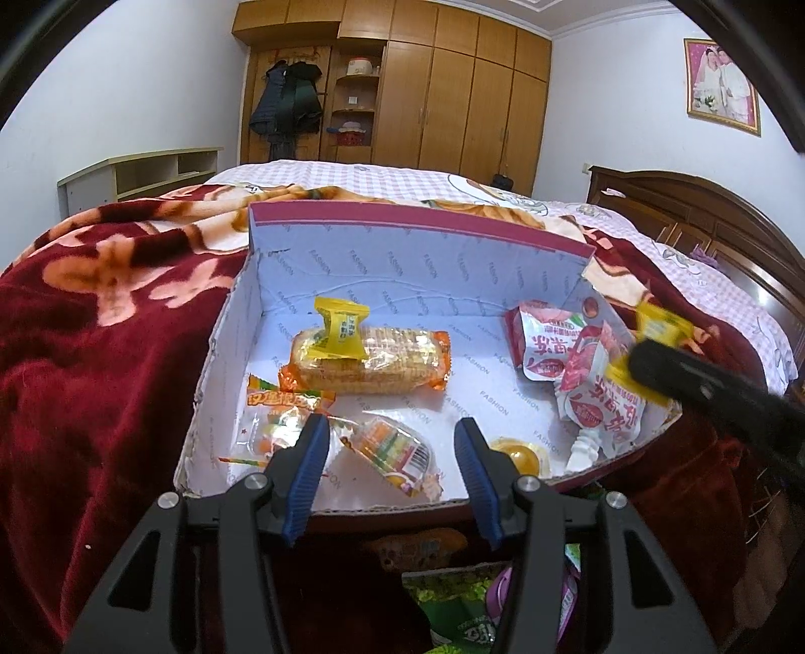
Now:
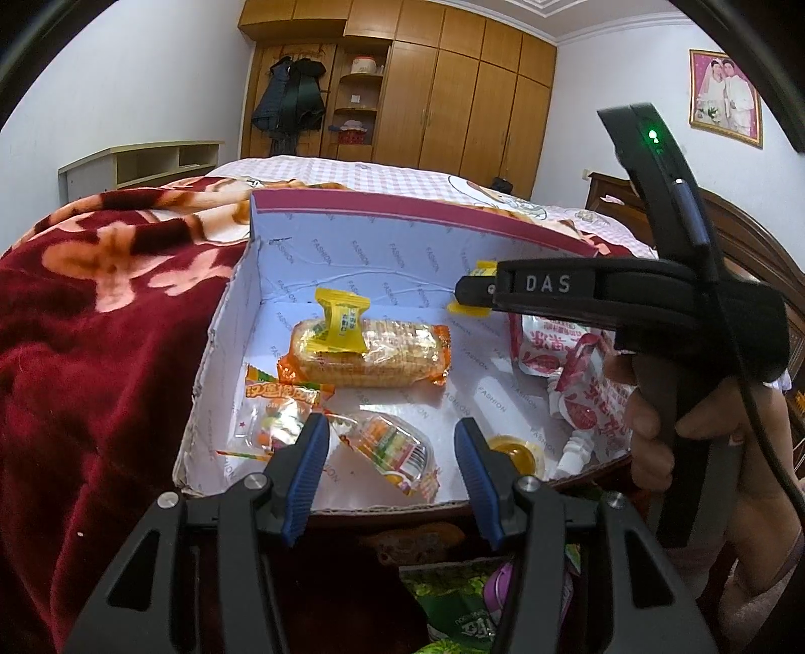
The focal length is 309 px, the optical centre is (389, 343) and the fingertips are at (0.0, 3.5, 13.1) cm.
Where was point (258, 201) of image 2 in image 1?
[256, 214]
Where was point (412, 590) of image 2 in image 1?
[414, 595]
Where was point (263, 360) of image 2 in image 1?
[265, 369]
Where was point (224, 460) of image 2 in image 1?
[226, 468]
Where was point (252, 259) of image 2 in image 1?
[252, 272]
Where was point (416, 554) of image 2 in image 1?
[419, 560]
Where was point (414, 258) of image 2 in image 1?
[412, 266]
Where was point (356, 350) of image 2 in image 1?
[356, 357]
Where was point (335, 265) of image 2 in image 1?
[334, 275]
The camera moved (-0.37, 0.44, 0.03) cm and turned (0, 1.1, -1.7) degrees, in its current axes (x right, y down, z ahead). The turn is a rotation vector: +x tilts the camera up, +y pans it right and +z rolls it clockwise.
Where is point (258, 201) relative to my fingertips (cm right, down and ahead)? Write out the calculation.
Match in image 1: (256, 214)
Lens distortion: too large to triangulate
Depth ≈ 17.1 cm
Right of the camera ≈ -8.5 cm
Down from the camera ≈ -9.1 cm
Offset = (right, down, depth) − fingertips = (-8.5, -9.1, 17.1) − (0.0, 3.5, 13.1) = (-8.5, -12.6, 4.0) cm
Is that point where the fingertips would close? no
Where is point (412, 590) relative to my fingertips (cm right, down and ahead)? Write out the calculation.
Match in image 1: (414, 595)
Lens distortion: too large to triangulate
Depth ≈ 10.2 cm
Right of the camera ≈ 1.0 cm
Down from the camera ≈ 10.7 cm
Offset = (right, down, depth) − fingertips = (1.0, 10.7, 10.2) − (0.0, 3.5, 13.1) = (1.0, 7.2, -2.9) cm
Is that point where the fingertips would close? no
